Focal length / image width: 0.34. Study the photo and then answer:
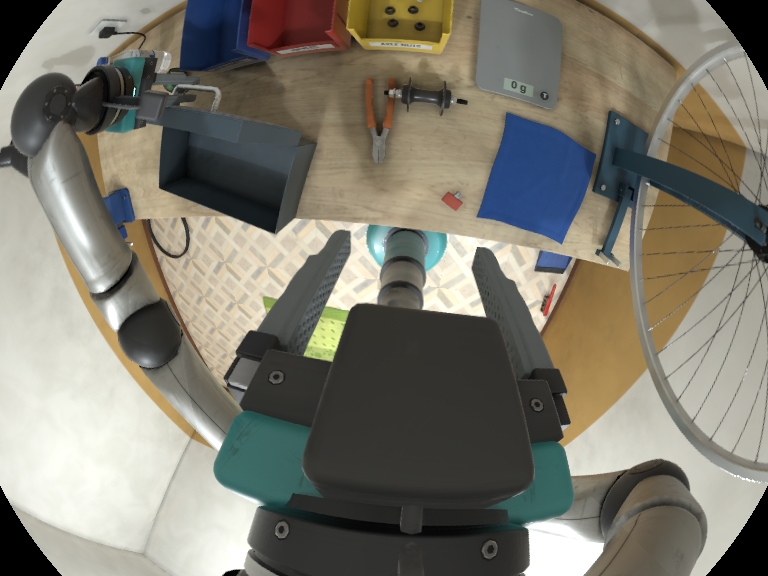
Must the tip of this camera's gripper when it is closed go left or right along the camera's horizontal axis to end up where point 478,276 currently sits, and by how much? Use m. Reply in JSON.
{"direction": "right", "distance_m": 0.037}

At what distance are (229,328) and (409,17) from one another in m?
2.600

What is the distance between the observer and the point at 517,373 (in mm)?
82

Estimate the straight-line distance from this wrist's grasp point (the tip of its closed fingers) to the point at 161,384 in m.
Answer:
0.321

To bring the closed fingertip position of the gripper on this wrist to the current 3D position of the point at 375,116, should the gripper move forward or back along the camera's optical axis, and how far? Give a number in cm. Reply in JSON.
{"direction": "forward", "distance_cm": 25.4}

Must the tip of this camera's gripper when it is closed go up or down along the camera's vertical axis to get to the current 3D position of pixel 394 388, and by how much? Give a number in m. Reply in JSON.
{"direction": "down", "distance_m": 0.039}

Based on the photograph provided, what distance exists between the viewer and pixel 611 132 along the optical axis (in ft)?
1.082

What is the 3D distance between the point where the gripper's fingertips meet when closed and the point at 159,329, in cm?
27.8

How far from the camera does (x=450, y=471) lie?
2.5cm

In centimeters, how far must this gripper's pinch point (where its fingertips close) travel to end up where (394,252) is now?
73.1

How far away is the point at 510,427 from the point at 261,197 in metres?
0.630

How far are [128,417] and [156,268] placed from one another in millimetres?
1484

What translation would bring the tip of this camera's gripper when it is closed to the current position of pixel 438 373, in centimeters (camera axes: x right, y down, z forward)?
(-1.0, 3.8, -12.8)

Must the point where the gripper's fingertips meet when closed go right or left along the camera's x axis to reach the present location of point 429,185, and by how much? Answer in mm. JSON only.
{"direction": "right", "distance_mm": 72}

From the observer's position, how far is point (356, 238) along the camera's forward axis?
1.535 meters

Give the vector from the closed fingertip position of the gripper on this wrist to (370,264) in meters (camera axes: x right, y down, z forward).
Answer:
(-0.103, -0.122, 1.460)

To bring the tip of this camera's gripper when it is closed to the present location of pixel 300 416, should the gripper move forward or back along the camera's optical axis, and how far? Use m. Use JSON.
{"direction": "back", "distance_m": 0.115}

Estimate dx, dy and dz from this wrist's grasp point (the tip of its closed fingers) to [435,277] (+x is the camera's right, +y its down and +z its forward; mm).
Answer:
(307, -41, 1459)

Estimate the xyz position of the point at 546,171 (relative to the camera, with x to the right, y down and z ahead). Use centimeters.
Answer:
(33.4, -23.9, 42.6)

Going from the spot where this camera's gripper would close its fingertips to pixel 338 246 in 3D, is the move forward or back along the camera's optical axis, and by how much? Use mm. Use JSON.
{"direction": "back", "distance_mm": 23}
